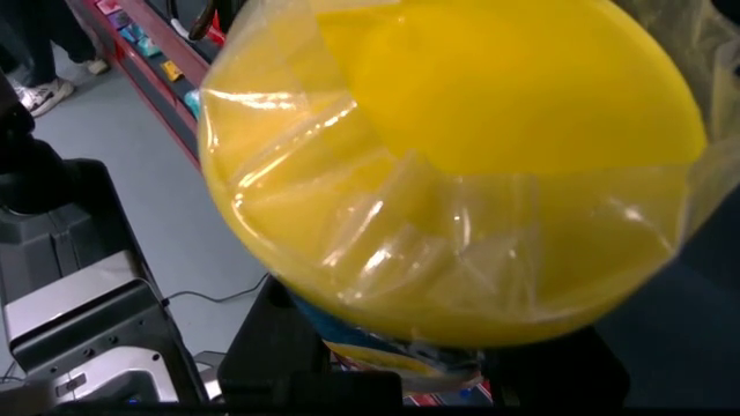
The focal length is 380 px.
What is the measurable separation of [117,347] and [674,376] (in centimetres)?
48.5

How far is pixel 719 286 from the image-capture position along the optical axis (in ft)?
0.852

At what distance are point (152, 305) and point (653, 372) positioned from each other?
469 mm

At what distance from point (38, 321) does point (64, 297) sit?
1.16 inches

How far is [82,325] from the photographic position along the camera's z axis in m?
0.400

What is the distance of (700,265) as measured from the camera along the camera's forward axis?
26.8cm

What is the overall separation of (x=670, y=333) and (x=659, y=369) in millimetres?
26

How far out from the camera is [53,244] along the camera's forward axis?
44.9 cm

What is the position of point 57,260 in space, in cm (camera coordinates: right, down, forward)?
(-35.4, 5.8, 43.5)

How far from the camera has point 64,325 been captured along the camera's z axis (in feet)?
1.283

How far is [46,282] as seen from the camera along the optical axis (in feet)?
1.364

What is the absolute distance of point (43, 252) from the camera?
0.440 metres

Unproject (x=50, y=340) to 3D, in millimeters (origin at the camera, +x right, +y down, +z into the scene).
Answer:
(-319, 132, 384)

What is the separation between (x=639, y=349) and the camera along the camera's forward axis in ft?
0.804

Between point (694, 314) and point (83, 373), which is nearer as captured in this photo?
point (694, 314)

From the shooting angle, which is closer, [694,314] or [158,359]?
[694,314]

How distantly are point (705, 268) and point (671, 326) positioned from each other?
0.177ft

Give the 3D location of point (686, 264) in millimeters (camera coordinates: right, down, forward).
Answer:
(227, 39, 270)

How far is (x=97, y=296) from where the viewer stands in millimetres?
415

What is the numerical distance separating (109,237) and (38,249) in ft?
0.229
